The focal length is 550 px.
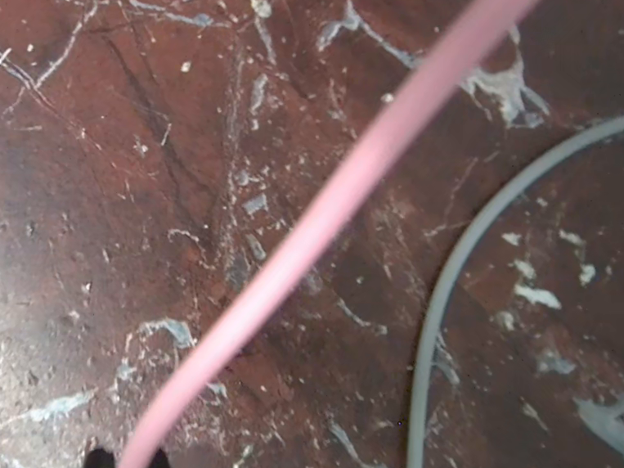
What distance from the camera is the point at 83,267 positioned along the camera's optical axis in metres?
0.160

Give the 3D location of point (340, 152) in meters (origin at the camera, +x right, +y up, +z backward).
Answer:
(0.007, 0.023, -0.175)

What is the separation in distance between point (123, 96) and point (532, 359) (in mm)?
137

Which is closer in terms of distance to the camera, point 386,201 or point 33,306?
point 33,306

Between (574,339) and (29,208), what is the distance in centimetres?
16.1

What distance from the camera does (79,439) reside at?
0.163 m

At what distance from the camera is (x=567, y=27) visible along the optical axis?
0.187m

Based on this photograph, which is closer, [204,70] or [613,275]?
[204,70]

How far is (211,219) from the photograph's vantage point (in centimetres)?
16.8

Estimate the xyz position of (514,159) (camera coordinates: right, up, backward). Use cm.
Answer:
(5.4, 2.1, -18.7)

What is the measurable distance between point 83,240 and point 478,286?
115mm

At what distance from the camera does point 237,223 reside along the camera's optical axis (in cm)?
17.0

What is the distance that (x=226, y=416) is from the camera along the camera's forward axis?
0.568 ft

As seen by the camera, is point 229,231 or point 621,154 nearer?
point 229,231

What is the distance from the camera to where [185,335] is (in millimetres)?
168

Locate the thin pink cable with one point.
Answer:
[412, 105]

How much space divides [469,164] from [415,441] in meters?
0.076

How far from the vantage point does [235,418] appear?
0.174 m

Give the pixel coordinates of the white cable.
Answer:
[447, 290]
